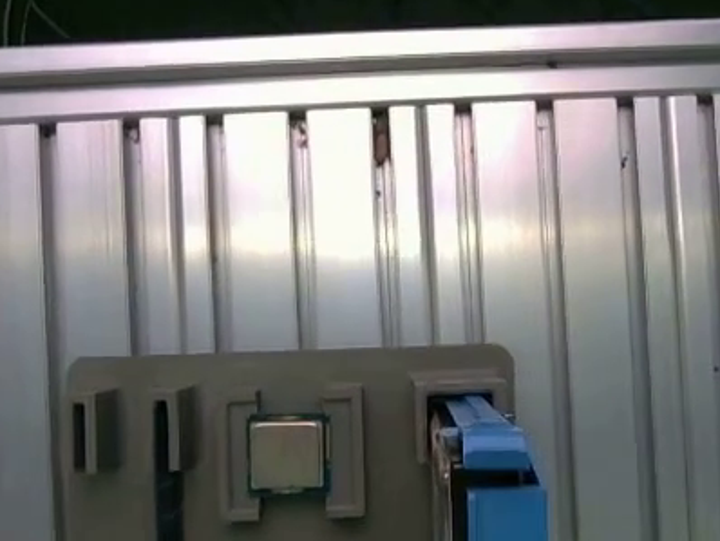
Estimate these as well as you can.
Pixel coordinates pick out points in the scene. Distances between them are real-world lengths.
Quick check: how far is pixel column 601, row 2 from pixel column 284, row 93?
101.1 centimeters
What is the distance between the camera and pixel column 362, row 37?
35.5 centimeters
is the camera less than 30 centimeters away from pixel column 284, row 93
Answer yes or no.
No
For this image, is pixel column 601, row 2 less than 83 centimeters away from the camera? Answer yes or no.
No
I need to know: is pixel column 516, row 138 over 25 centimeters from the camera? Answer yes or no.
Yes
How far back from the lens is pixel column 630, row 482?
33.0 centimeters
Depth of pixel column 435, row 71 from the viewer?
35.7 centimeters
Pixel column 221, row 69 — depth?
36.1 centimeters
